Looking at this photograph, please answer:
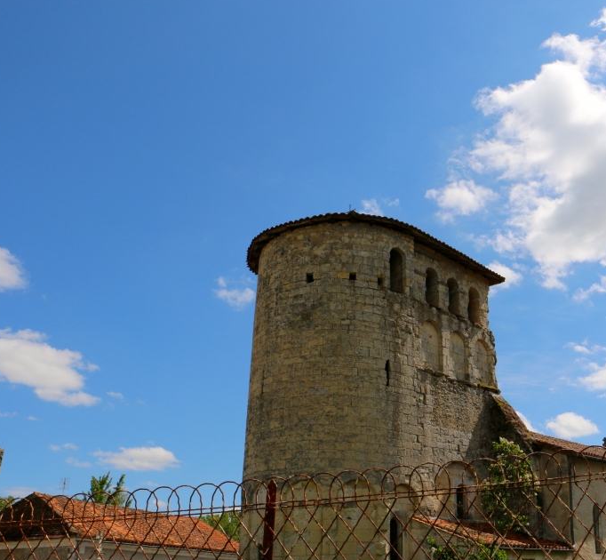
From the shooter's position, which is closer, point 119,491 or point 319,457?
point 119,491

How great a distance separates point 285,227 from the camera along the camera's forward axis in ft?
67.6

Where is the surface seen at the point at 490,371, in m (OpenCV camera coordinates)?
(6.60, 3.20, 22.26)

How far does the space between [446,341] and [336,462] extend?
593cm

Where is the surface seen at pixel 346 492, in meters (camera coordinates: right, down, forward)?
(1.15, 5.66, 16.88)

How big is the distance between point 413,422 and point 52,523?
45.2 feet

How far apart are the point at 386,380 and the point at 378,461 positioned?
2342 millimetres

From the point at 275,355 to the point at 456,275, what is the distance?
741 cm

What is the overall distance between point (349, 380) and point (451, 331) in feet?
16.1

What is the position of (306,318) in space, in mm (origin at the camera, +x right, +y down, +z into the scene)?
(120, 1168, 19066)

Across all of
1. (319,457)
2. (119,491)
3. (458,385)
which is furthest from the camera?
(458,385)

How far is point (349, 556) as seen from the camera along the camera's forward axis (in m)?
16.4

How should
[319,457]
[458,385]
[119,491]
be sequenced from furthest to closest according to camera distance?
1. [458,385]
2. [319,457]
3. [119,491]

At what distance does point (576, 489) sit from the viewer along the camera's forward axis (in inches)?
764

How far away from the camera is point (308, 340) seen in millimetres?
18708

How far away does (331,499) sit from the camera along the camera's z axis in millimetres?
5220

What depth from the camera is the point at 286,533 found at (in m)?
17.3

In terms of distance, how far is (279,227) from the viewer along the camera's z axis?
20741mm

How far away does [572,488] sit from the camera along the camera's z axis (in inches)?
763

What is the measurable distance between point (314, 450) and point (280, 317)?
13.9 ft

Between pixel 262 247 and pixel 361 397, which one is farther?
pixel 262 247

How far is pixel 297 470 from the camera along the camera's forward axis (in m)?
17.4
